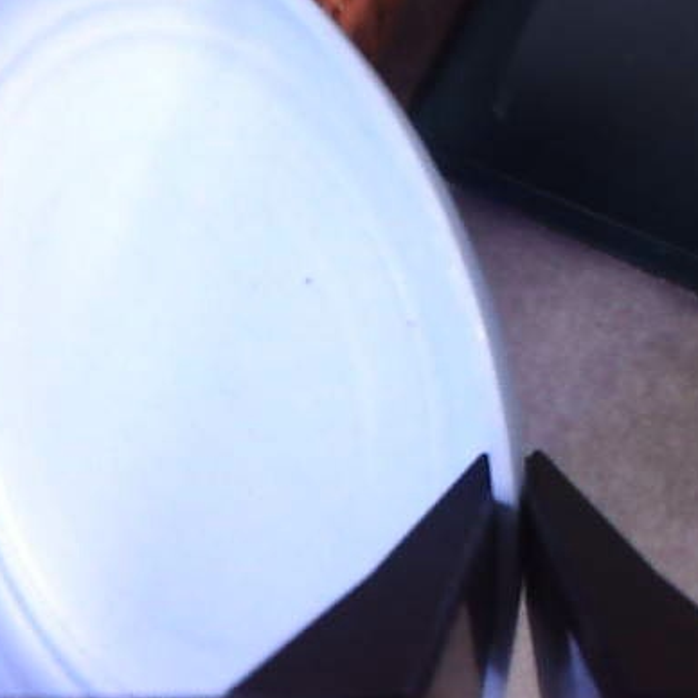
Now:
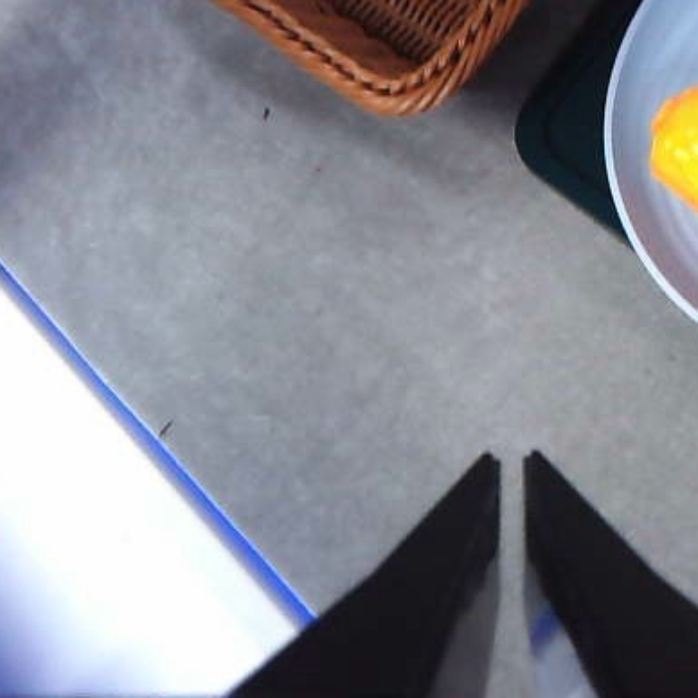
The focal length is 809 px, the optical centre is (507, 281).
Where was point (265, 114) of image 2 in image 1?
hidden
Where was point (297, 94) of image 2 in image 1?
hidden
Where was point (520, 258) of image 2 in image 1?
hidden
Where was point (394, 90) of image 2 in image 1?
hidden
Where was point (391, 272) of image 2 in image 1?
hidden
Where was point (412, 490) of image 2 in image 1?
hidden
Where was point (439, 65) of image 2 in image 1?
hidden
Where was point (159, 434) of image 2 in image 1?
hidden
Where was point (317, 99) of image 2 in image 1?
hidden
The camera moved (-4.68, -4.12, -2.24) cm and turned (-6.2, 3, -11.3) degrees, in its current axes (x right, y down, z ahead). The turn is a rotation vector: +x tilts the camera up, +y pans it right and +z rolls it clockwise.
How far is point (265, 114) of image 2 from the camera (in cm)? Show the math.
Match in image 1: hidden, so can't triangulate
Depth: about 40.5 cm
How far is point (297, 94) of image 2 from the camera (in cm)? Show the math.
Match in image 1: hidden, so can't triangulate
Depth: about 40.1 cm
